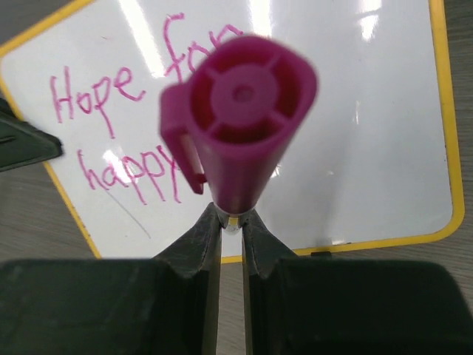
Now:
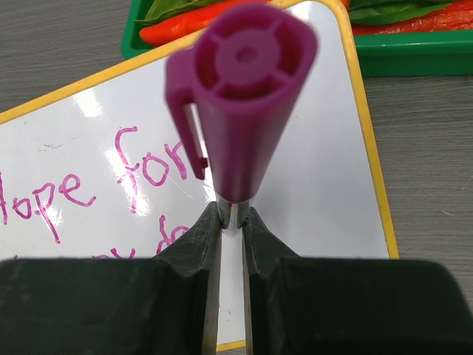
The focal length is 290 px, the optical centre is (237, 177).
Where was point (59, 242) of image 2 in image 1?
[113, 137]
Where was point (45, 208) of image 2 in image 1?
[103, 104]
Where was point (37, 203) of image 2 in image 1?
[96, 98]
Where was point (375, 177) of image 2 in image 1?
[439, 64]
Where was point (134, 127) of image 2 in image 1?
[181, 14]
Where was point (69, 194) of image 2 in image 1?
[123, 88]
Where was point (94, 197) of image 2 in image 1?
[144, 91]
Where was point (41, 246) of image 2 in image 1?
[99, 141]
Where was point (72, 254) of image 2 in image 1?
[124, 150]
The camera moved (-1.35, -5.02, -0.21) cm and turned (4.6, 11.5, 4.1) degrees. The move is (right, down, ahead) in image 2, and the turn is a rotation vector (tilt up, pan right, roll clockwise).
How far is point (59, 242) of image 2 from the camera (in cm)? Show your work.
Same point in image 1: (113, 137)
Lens distortion: small
Without the rotation = (113, 137) rotated by (-4.6, -11.5, -4.1) degrees = (36, 169)
Shift in y = 169 - 242 = -73 px
Pixels from centre = 169 - 177 = -8 px
Depth = (focal length · move down - pixels from centre · move ahead) / shift = (290 · (-5.02) - (-8) · (-0.21)) / (-73) = (-1455.8 - 1.68) / (-73) = -1457.48 / (-73) = 20.0 cm
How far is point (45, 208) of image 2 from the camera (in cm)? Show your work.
Same point in image 1: (103, 104)
Lens distortion: small
Without the rotation = (103, 104) rotated by (-4.6, -11.5, -4.1) degrees = (22, 134)
Shift in y = 134 - 208 = -74 px
Pixels from centre = 134 - 177 = -43 px
Depth = (focal length · move down - pixels from centre · move ahead) / shift = (290 · (-5.02) - (-43) · (-0.21)) / (-74) = (-1455.8 - 9.03) / (-74) = -1464.83 / (-74) = 19.8 cm
